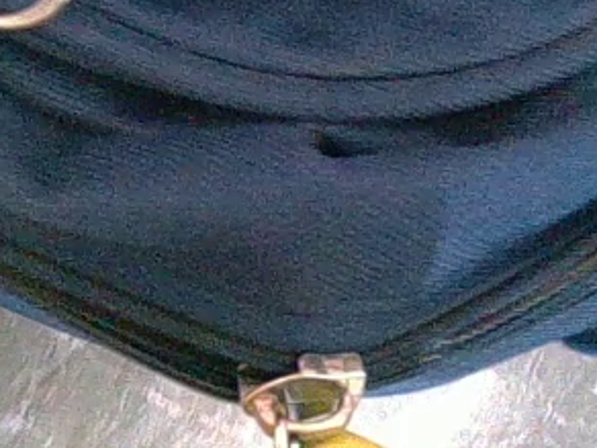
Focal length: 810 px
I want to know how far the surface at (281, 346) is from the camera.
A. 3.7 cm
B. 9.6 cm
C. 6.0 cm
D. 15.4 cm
B.
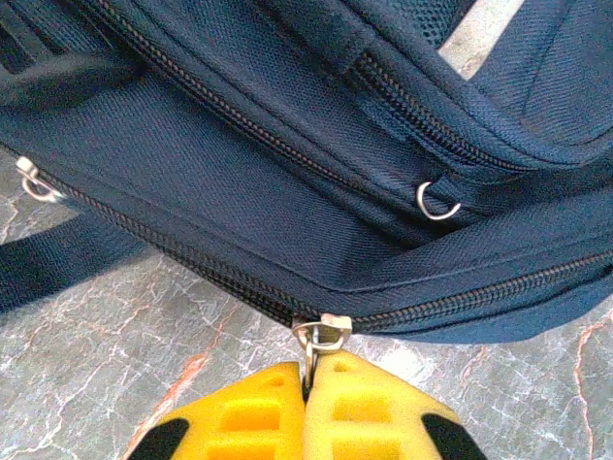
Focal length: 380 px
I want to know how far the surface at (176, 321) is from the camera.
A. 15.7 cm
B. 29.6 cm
A.
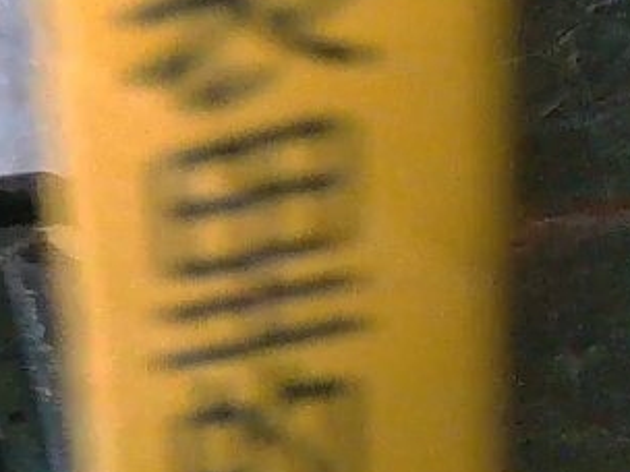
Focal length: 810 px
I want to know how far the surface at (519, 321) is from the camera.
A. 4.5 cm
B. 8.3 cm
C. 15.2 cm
C.
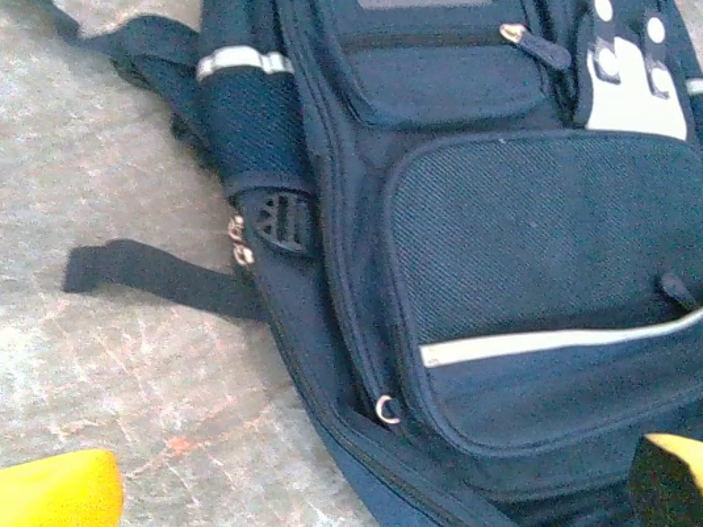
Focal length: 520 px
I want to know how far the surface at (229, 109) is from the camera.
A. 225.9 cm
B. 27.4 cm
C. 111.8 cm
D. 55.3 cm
B.
